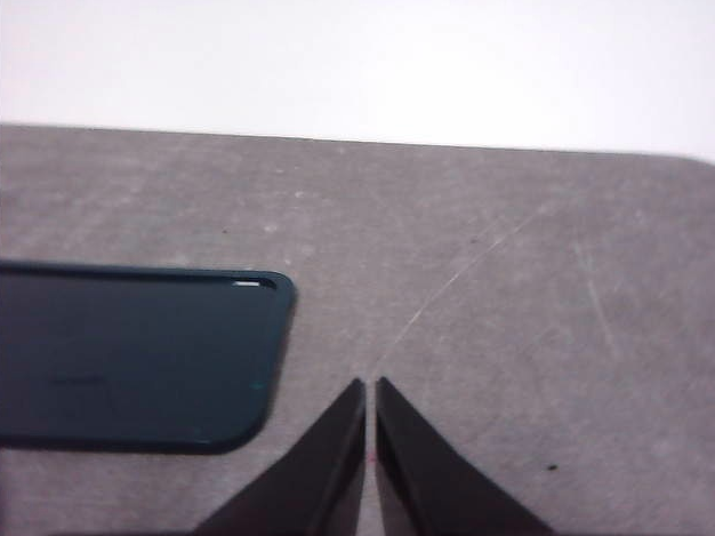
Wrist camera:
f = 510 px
Query: farther from camera: the surface at (219, 396) or the surface at (136, 14)? Answer in a sentence.
Result: The surface at (136, 14) is further away.
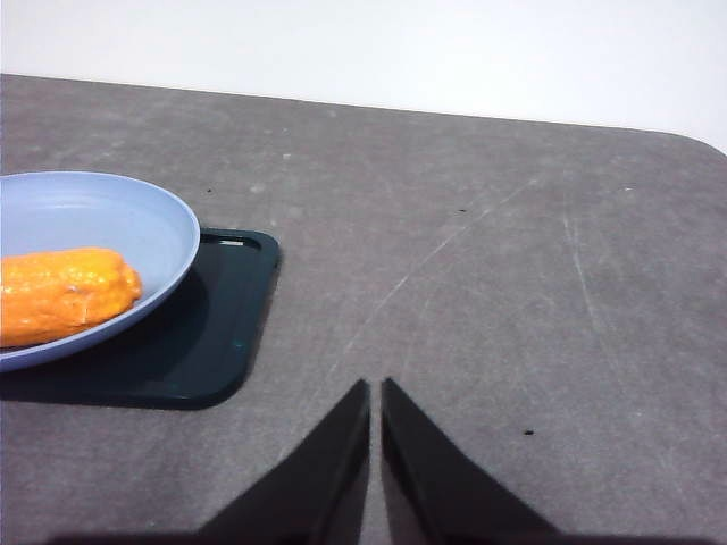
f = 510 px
Query: farther from camera: the surface at (50, 86) or the surface at (222, 435)? Answer in a sentence.
Result: The surface at (50, 86) is further away.
